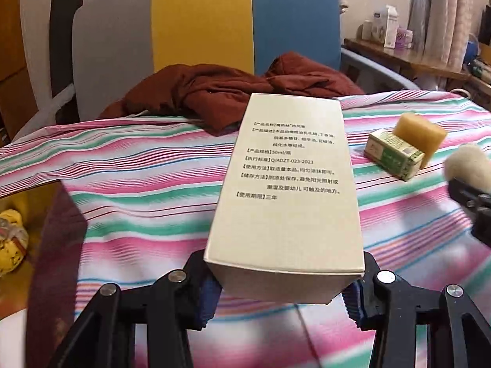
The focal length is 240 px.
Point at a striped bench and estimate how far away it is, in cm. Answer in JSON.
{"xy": [419, 225], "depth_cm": 20.3}
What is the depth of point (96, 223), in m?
0.176
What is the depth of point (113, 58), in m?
0.689
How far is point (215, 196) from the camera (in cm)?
22.4
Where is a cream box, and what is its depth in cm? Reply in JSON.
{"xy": [285, 190], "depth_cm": 8.7}
